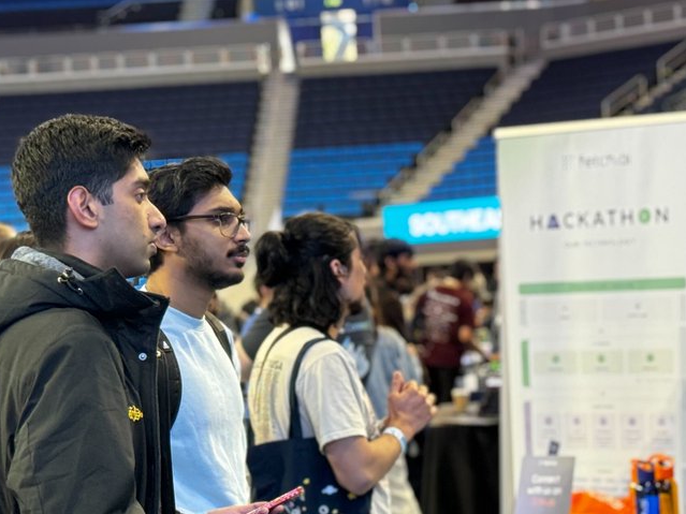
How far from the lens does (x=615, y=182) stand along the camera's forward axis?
4495 mm

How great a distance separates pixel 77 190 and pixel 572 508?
2260mm

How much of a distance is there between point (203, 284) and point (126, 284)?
0.62 m

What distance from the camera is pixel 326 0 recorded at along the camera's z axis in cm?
2120

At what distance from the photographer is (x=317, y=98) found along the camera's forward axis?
21376 millimetres

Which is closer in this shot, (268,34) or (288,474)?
(288,474)

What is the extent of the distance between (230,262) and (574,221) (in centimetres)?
244

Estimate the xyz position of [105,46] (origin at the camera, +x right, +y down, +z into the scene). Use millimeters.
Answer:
(-3728, -3305, 21645)

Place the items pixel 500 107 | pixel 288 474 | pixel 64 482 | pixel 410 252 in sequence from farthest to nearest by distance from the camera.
pixel 500 107
pixel 410 252
pixel 288 474
pixel 64 482

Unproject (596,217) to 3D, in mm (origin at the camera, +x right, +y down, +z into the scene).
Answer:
(849, -134, 4492)

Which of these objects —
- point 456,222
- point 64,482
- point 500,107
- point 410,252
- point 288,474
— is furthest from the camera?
point 500,107

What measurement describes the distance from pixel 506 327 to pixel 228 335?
220cm

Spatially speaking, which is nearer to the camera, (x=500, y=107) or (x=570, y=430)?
(x=570, y=430)

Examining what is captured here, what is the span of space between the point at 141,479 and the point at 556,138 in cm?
308

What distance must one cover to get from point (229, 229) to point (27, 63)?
19.8 metres

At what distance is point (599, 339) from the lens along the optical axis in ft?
14.6

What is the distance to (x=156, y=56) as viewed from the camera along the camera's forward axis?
2112 cm

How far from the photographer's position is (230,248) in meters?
2.30

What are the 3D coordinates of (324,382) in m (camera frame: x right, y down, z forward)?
(-0.04, 0.25, 2.68)

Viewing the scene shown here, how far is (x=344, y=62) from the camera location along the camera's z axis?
69.8ft

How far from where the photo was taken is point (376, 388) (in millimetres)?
5187

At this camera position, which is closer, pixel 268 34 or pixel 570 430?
pixel 570 430

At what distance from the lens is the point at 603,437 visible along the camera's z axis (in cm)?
440
